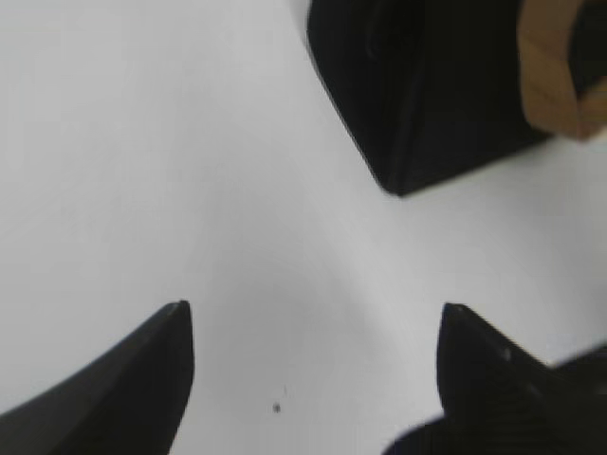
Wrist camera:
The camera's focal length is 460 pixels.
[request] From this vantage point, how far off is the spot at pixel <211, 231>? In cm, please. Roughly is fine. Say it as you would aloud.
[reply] thirty-six centimetres
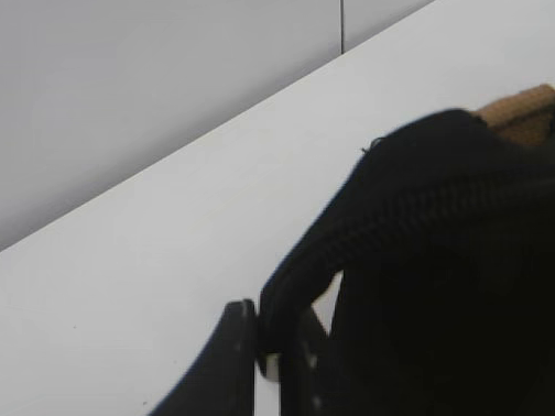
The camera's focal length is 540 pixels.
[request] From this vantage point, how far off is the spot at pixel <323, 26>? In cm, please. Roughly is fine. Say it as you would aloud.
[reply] fifty-four centimetres
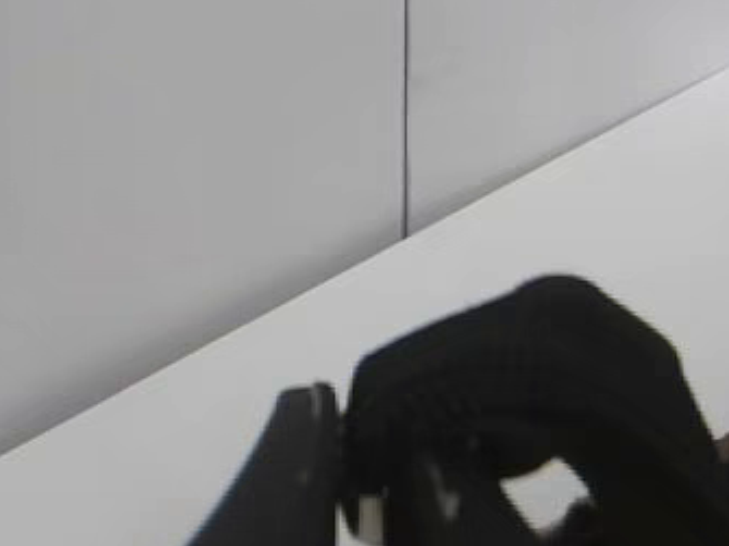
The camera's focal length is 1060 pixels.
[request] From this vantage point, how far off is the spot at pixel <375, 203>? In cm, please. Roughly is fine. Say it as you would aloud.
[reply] sixty-one centimetres
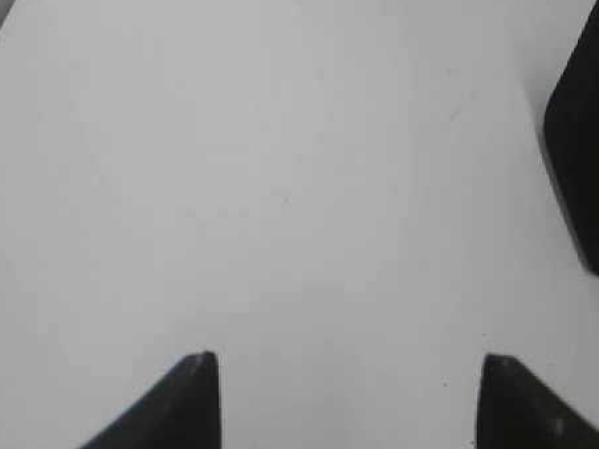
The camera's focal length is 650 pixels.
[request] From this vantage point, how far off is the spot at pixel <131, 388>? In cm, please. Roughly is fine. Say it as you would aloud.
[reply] thirty-four centimetres
